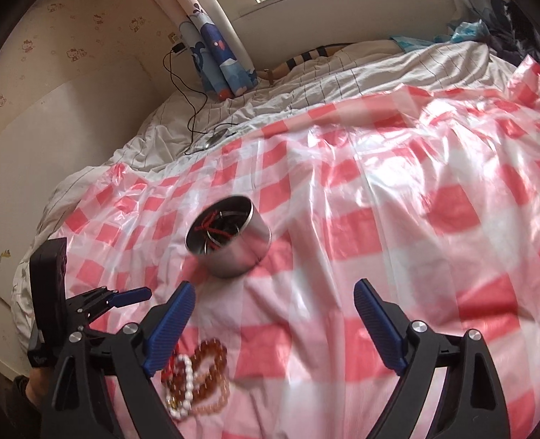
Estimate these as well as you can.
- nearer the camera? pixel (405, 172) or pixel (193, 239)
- Pixel (405, 172).
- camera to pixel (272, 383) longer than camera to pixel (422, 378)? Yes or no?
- Yes.
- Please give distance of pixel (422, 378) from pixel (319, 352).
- About 11.1 centimeters.
